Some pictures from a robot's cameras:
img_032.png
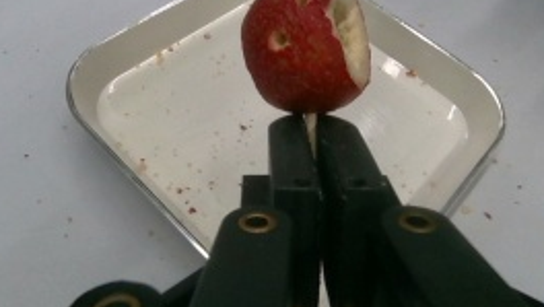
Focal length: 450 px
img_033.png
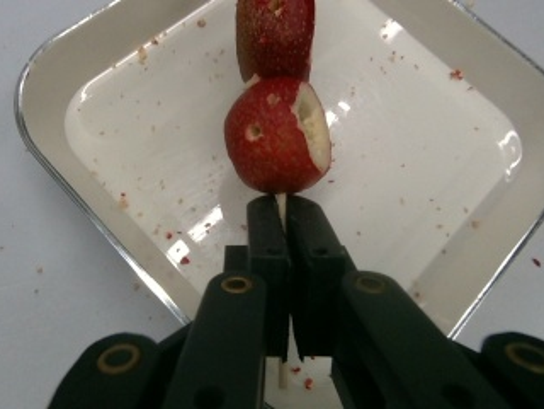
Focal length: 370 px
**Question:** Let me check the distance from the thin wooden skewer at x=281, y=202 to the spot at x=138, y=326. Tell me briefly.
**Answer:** About 59 mm apart.

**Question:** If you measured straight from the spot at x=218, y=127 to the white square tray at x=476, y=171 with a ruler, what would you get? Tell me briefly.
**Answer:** About 97 mm.

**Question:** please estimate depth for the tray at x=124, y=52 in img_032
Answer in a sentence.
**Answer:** It's about 198 mm away.

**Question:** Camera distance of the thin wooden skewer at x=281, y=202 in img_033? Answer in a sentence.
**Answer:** The camera is 97 mm from the thin wooden skewer at x=281, y=202 in img_033.

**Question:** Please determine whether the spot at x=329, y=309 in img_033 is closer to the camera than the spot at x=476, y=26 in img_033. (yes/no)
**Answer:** Yes

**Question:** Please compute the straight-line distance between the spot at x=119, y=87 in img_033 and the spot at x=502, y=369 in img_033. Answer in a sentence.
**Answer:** That's roughly 133 mm.

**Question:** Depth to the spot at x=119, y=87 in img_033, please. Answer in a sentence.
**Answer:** It's 130 mm away.

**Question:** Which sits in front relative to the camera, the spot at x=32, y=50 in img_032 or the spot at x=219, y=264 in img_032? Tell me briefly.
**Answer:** Looks like the spot at x=219, y=264 in img_032.

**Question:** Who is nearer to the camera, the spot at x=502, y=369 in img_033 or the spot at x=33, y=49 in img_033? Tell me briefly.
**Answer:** Looks like the spot at x=502, y=369 in img_033.

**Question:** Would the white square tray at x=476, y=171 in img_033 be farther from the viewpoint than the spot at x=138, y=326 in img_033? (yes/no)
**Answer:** Yes

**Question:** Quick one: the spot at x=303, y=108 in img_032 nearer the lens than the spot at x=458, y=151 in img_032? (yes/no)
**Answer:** Yes

